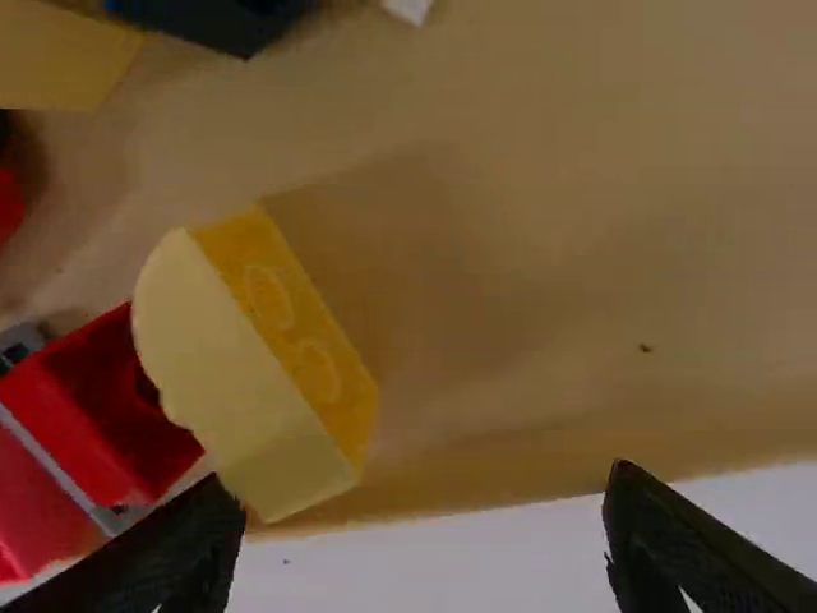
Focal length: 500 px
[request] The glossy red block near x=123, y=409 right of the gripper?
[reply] No.
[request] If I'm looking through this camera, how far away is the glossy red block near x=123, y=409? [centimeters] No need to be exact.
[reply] 9
